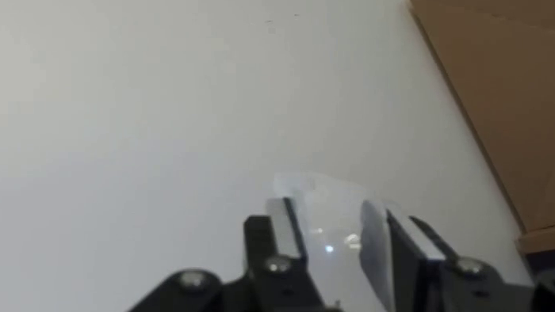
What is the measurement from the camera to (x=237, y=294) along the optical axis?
0.124 m

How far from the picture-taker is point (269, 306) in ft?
0.355

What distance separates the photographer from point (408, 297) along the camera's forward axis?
0.441ft

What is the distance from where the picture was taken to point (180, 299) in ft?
0.367

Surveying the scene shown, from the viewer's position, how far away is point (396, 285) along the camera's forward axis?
142 millimetres

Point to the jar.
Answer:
[338,269]

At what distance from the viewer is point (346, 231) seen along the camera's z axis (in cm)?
17.6
